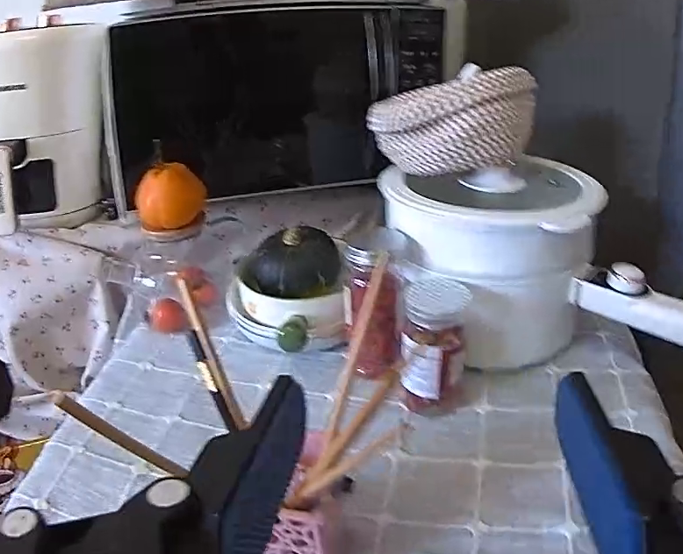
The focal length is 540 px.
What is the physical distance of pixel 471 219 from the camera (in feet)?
1.522

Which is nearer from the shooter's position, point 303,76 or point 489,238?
point 489,238

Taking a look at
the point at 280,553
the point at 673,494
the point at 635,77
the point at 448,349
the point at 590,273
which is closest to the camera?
the point at 673,494

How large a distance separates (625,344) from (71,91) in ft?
2.606

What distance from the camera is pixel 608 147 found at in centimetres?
65.1

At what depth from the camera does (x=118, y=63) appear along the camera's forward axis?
0.591m

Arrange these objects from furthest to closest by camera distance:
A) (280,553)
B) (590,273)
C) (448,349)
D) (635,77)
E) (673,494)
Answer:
(635,77), (590,273), (448,349), (280,553), (673,494)

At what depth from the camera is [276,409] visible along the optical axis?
0.368ft

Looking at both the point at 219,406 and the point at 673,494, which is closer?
the point at 673,494

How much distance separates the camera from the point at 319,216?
0.773 meters

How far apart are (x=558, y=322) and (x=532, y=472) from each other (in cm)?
17.0

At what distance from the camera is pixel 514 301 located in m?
0.492

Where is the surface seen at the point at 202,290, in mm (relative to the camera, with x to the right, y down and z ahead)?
(-181, 18, 686)

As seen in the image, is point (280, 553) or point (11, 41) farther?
point (11, 41)

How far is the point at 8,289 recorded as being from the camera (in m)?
0.661

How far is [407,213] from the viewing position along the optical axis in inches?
20.09

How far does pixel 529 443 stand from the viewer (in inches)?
17.76

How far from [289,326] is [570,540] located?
32.4cm

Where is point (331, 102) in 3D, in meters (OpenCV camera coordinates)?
(-0.017, -0.228, 0.687)

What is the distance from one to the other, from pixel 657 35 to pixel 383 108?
35.0 centimetres

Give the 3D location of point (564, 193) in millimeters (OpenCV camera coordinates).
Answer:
(227, -86, 517)

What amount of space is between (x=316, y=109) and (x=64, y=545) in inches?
26.13

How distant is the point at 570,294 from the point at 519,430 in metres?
0.148
